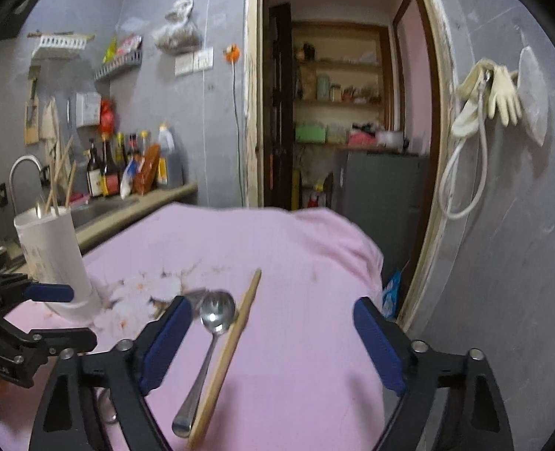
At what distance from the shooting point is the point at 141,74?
71.6 centimetres

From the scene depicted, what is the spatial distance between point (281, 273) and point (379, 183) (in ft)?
3.072

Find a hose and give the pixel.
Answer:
(481, 117)

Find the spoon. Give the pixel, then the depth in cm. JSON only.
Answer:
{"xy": [216, 332], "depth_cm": 20.0}

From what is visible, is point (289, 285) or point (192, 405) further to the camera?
point (289, 285)

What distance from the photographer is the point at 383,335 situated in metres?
0.073

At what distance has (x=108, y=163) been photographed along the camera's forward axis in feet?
2.287

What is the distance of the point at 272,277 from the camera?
0.948 ft

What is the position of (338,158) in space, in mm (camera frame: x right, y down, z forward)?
(367, -405, 1299)

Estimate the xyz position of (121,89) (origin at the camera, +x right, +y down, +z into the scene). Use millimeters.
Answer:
(-741, -673, 757)

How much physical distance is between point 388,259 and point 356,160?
575 mm

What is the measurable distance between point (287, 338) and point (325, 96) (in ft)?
6.626

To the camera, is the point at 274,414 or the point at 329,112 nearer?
the point at 274,414

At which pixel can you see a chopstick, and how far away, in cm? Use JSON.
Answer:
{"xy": [228, 355], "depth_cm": 17.1}

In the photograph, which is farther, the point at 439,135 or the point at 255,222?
the point at 439,135

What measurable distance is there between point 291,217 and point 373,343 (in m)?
0.362

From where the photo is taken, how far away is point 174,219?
468 millimetres

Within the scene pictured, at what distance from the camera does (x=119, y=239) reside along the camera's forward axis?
0.385m

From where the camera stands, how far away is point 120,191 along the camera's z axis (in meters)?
0.748

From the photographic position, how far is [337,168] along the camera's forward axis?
4.367ft
